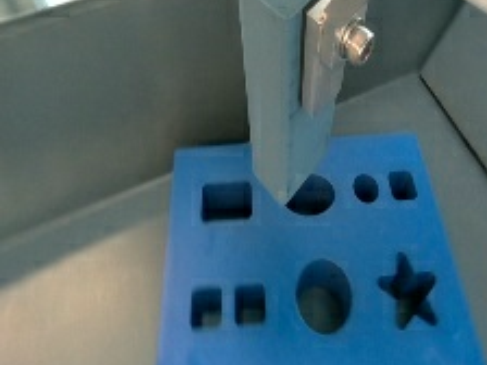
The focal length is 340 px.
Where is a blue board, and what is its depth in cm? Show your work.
Pixel: (344, 298)
Endpoints: (166, 275), (455, 275)
Size in pixels = 455 - 166 = 289 px
Physical size: about 22.4 cm
Depth = focal length * physical size / size in pixels = 340 * 22.4 / 289 = 26.4 cm
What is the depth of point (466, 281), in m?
0.311
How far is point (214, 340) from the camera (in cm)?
24.0
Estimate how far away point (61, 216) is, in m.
0.334
